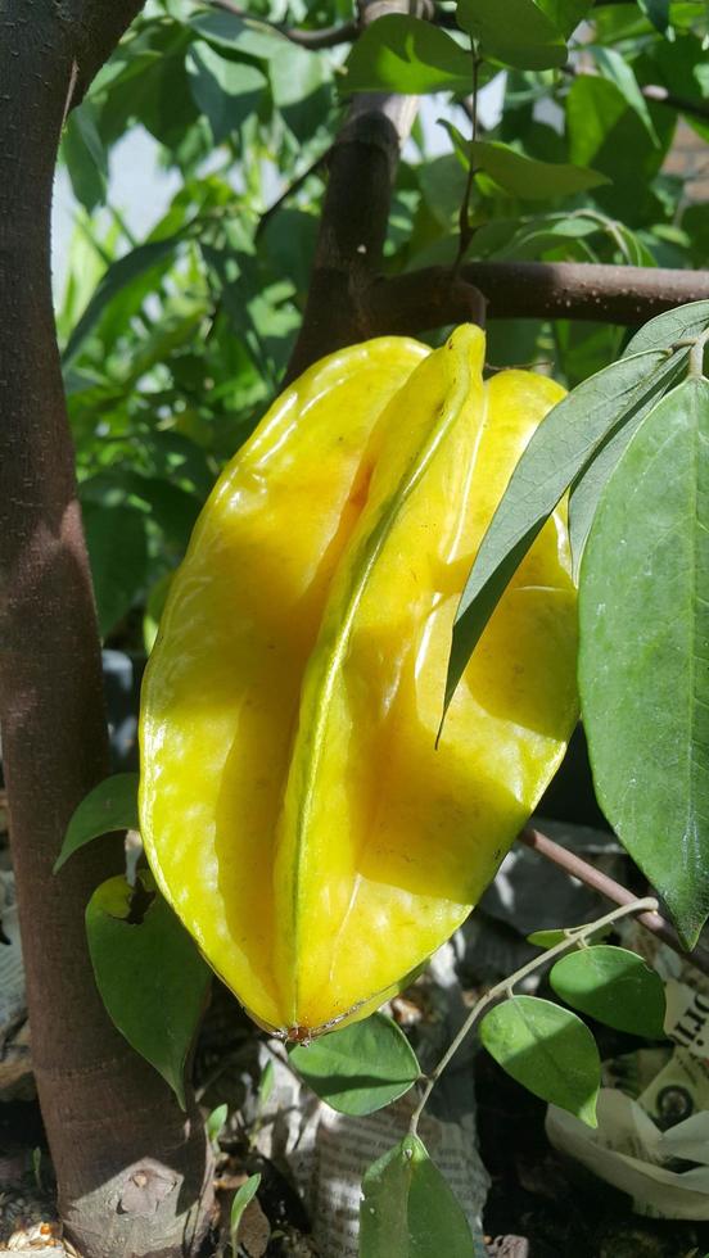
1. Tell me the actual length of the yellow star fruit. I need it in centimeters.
The estimated length of the yellow star fruit is 11.6 cm.
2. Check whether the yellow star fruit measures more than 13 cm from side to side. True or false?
false
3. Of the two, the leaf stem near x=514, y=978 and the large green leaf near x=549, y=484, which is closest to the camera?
Looking at the leaf stem near x=514, y=978 and the large green leaf near x=549, y=484, what sits nearer the lens is the large green leaf.
